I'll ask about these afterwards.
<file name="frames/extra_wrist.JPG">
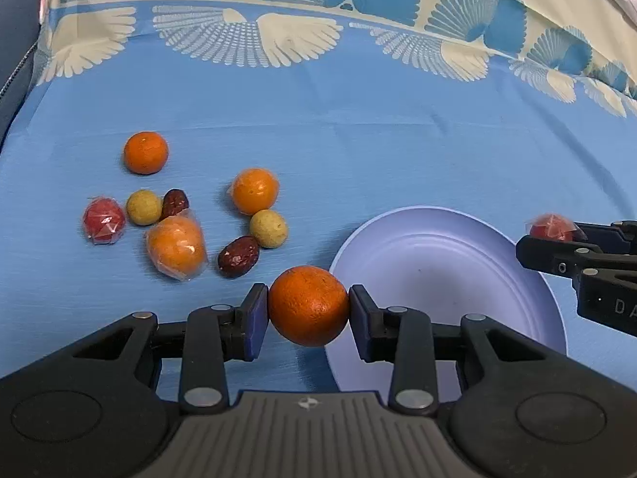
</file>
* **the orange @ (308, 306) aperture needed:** 0.03 m.
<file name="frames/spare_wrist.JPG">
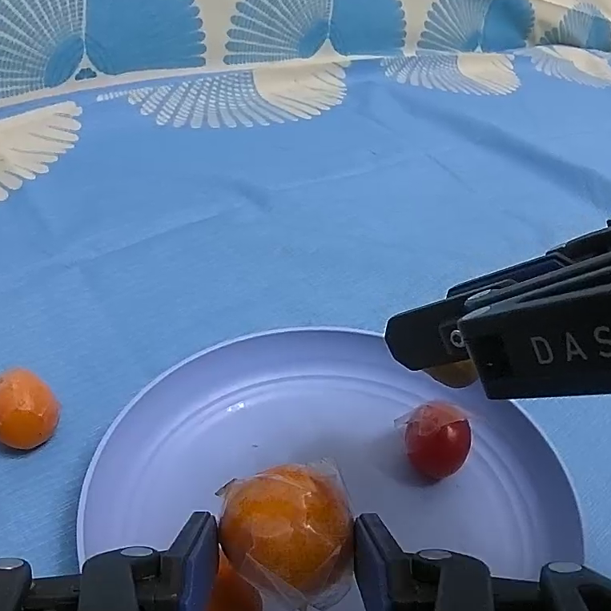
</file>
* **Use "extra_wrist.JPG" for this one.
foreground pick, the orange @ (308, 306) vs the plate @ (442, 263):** The orange.
